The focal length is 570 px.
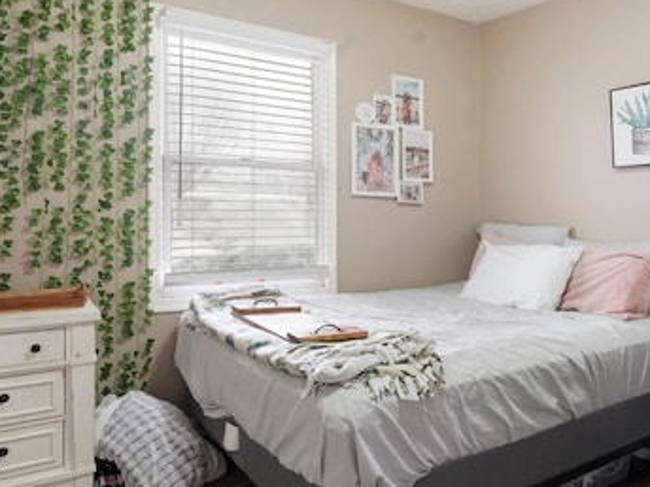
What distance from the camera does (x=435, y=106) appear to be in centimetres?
375

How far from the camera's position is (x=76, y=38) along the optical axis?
2.70m

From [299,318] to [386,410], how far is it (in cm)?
84

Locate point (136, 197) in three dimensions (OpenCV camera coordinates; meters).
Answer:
(-0.90, -0.23, 2.86)

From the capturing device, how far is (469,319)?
2533 mm

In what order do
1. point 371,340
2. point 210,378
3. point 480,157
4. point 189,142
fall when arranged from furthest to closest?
point 480,157 → point 189,142 → point 210,378 → point 371,340

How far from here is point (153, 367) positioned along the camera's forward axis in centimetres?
294

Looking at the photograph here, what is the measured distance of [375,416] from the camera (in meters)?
1.59

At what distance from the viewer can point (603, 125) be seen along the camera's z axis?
311 centimetres

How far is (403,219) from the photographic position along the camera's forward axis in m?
3.66

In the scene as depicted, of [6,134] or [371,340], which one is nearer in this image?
[371,340]

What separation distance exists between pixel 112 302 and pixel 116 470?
0.75m

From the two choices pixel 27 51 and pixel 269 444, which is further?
pixel 27 51

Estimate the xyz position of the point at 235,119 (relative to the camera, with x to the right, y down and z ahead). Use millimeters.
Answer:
(-479, -683, 3145)

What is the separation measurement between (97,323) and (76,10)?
1430mm

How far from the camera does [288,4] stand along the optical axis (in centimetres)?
317

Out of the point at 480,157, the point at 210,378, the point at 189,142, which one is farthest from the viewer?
the point at 480,157

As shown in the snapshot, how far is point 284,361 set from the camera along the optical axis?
1.80 meters

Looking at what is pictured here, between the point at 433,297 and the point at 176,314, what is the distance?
1.38m

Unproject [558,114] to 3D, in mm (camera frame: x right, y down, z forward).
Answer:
(1462, -810, 3375)

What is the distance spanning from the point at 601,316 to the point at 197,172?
84.1 inches

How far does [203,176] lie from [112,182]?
1.52 ft

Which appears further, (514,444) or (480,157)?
(480,157)
